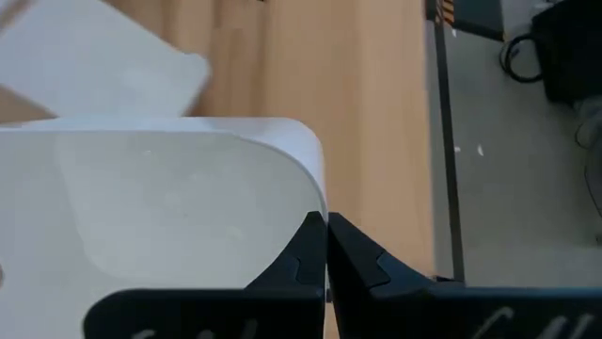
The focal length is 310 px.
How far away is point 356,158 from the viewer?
0.441m

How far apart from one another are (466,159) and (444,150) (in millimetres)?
130

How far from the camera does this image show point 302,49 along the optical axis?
48.1 centimetres

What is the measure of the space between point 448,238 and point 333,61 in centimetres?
113.7

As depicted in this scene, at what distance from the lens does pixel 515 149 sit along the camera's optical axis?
5.164ft

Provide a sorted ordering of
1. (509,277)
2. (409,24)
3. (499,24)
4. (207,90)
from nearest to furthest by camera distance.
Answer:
1. (207,90)
2. (409,24)
3. (509,277)
4. (499,24)

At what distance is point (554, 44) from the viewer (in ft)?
5.508

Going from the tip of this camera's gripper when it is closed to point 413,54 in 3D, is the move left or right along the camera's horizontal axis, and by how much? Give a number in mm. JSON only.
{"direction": "right", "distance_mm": 181}

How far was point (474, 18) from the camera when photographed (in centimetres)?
164.0

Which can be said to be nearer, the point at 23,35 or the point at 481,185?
the point at 23,35

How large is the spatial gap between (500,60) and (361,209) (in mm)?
1716

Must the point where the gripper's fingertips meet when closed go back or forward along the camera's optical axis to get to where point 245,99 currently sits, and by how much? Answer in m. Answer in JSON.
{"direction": "forward", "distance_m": 0.330}

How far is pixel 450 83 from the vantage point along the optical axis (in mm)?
1495

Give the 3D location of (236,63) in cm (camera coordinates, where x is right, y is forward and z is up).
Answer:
(-9.1, 44.3, 15.7)

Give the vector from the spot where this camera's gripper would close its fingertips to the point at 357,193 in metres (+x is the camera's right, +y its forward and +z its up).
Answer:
(0.069, 0.315, -0.010)

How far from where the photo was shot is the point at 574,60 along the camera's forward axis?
1.603 m

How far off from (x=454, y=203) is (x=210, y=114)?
1289 mm

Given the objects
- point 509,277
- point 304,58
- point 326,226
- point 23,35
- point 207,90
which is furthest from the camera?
point 509,277

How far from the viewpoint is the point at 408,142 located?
471mm

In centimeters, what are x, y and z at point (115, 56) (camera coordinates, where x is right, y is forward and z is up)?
(-20.8, 34.4, 13.0)

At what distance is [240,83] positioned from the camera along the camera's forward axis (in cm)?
44.0

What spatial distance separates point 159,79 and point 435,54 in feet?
4.874

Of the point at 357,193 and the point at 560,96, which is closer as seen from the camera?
the point at 357,193

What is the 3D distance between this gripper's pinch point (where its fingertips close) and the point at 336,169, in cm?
32.4

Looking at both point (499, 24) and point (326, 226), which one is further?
point (499, 24)

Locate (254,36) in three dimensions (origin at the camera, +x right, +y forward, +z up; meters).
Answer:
(-0.068, 0.458, 0.203)

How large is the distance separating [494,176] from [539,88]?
2.243 feet
